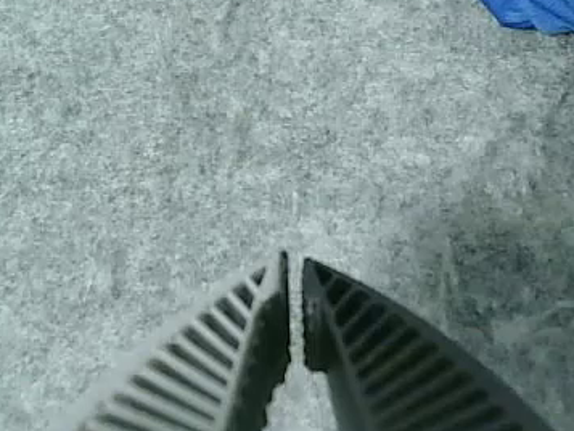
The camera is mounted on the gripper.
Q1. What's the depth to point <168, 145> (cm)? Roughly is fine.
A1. 19 centimetres.

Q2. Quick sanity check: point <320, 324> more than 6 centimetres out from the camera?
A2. Yes.

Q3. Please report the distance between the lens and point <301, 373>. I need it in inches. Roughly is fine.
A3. 7 inches.

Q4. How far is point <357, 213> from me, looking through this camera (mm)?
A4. 176 millimetres.

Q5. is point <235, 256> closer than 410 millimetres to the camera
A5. Yes.

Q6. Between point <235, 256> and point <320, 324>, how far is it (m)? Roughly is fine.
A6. 0.07 metres.

